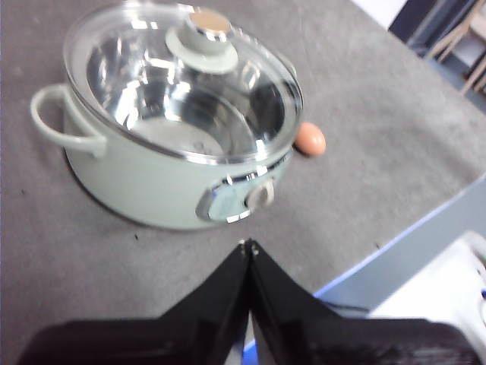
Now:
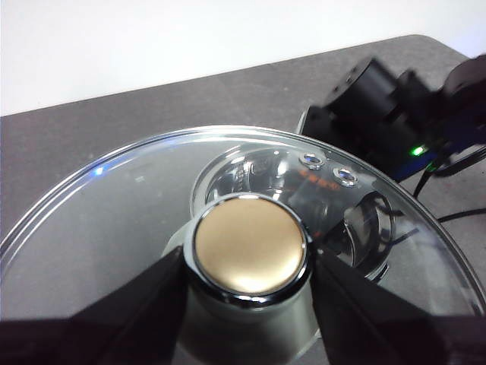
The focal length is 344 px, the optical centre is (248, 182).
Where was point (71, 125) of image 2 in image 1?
out of view
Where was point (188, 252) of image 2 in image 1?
moved
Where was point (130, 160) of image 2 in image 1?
out of view
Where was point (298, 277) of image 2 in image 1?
moved
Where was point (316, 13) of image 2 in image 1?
out of view
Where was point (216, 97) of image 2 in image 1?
out of view
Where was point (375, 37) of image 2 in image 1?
out of view
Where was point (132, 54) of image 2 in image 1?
out of view
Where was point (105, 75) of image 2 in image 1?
out of view
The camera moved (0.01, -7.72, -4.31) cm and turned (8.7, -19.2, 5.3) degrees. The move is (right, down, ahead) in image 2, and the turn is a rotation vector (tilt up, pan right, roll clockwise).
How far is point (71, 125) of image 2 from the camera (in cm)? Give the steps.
Same point in image 1: out of view, so can't triangulate
Depth by eye: about 71.7 cm
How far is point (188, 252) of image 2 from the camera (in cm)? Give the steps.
Same point in image 1: it moved, so can't triangulate
Depth by eye: about 10.8 cm
